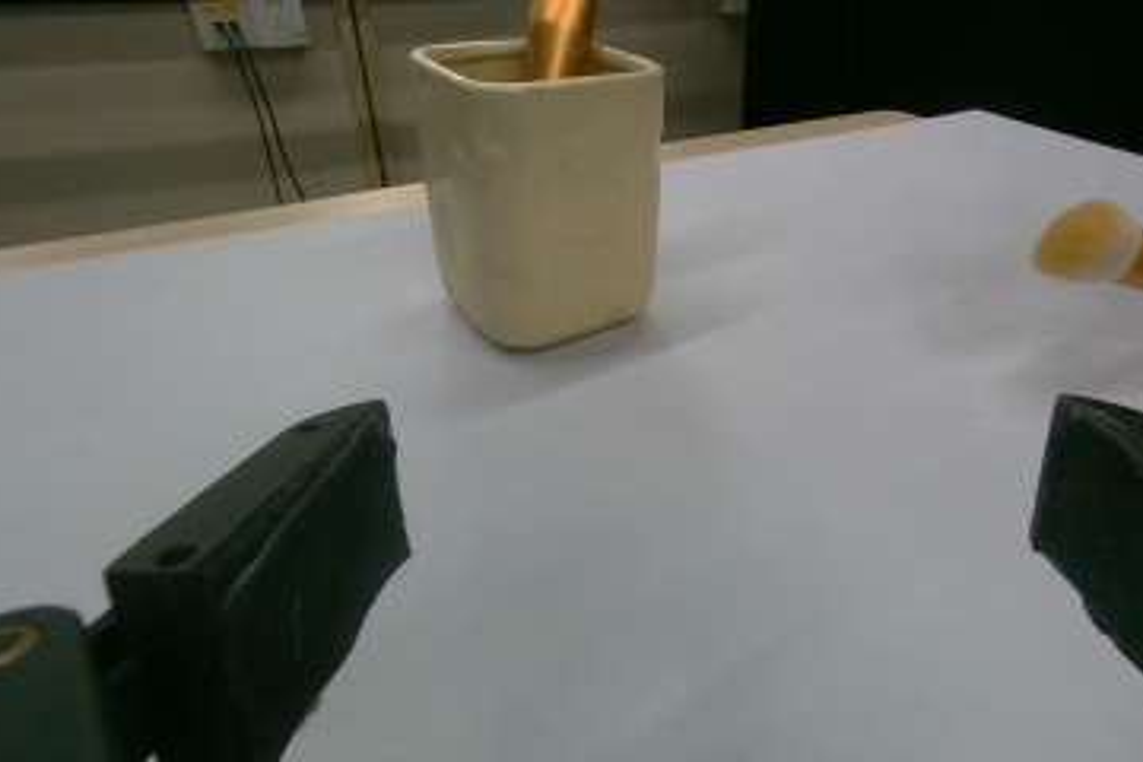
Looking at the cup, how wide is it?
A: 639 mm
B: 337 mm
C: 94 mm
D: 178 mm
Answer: C: 94 mm
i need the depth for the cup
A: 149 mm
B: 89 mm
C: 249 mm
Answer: C: 249 mm
